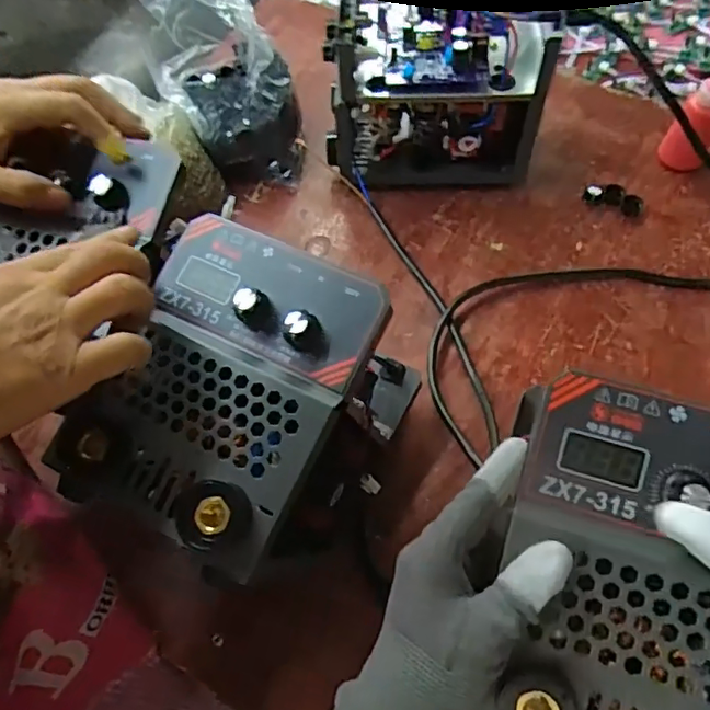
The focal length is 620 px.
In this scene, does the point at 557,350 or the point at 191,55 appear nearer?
the point at 557,350

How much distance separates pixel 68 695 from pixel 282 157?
0.584 meters

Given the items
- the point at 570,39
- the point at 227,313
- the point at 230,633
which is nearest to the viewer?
the point at 227,313

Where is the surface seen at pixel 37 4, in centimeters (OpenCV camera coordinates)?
(-58.6, -64.6, 113.7)

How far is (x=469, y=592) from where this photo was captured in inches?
12.08

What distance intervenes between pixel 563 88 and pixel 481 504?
69.8 cm

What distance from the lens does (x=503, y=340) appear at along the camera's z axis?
2.093 ft

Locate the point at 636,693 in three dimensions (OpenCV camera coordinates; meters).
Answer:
(0.134, 0.161, 0.300)

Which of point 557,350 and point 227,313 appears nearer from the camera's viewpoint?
point 227,313

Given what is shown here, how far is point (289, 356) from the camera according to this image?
1.238 ft

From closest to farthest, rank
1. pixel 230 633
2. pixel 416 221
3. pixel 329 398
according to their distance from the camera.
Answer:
1. pixel 329 398
2. pixel 230 633
3. pixel 416 221

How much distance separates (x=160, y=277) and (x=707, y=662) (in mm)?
372

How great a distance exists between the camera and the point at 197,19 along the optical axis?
771mm

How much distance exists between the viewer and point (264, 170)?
0.747m

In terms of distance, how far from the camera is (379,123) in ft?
2.248

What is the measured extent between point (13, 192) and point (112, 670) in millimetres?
367

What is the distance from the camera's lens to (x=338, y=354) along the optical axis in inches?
14.70

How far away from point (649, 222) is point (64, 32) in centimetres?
101.7

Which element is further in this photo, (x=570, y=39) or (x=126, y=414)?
(x=570, y=39)

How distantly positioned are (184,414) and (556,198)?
1.720 ft

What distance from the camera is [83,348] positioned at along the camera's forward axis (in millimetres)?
317

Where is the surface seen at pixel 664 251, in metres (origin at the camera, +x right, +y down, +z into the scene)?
(0.335, -0.112, 0.682)

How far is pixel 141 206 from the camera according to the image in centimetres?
44.3
